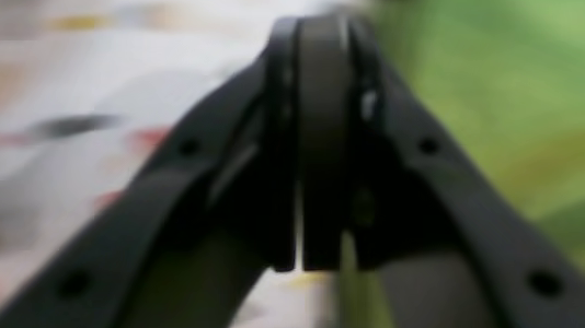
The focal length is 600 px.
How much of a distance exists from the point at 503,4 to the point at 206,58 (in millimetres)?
89

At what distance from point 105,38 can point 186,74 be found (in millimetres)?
24

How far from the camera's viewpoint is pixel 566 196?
0.634ft

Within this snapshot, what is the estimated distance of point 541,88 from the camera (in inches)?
7.17

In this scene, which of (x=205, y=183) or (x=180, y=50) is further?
(x=180, y=50)

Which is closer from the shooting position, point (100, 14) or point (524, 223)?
point (524, 223)

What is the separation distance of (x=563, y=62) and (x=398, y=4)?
0.057m

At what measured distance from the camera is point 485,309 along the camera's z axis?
6.5 centimetres

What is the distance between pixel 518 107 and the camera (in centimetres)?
18.3

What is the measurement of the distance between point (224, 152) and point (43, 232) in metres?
0.105

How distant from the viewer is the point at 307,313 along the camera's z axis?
0.607 ft

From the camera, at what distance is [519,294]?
6.4 centimetres

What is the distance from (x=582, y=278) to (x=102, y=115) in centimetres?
13.3

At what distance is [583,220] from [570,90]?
0.145ft

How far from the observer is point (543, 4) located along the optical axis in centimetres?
17.3

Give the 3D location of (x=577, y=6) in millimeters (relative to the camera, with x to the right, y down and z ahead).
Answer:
(88, -49, 175)

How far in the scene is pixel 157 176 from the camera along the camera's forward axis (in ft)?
0.275

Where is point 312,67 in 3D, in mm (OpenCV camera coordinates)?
(3, -16, 99)

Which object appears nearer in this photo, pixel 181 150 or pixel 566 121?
pixel 181 150

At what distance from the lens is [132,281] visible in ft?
0.222

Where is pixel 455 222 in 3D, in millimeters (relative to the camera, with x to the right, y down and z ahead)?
(20, 7, 73)
